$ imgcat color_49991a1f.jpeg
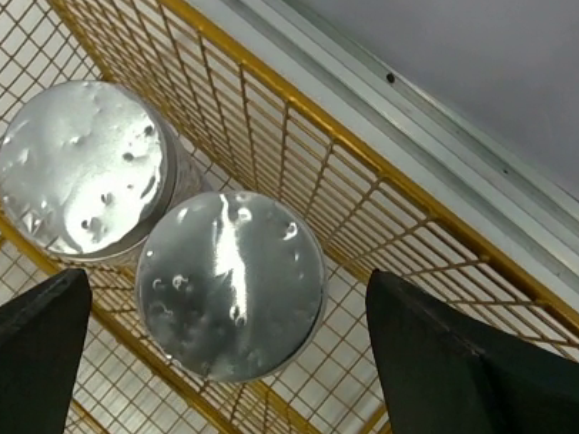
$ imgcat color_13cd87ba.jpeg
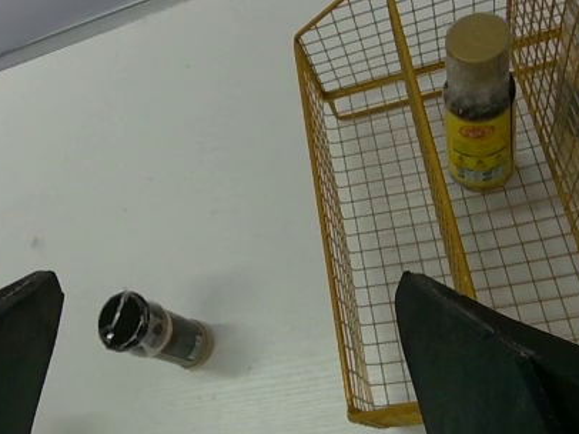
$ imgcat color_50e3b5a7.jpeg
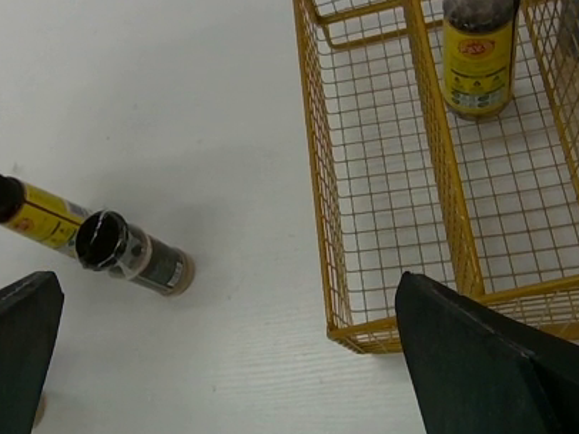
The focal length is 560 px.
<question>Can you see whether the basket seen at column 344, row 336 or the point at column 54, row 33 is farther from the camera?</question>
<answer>The point at column 54, row 33</answer>
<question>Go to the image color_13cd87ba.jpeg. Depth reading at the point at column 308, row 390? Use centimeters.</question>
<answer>42.0 cm</answer>
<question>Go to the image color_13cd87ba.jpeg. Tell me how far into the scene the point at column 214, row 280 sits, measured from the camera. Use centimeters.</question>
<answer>47.7 cm</answer>
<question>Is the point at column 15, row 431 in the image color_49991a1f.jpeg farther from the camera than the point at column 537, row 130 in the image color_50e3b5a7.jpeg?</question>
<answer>No</answer>
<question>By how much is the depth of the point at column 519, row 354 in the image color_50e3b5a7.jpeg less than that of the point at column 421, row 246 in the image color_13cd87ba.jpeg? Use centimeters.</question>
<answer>34.1 cm</answer>
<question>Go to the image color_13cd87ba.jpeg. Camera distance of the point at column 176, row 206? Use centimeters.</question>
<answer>51.8 cm</answer>
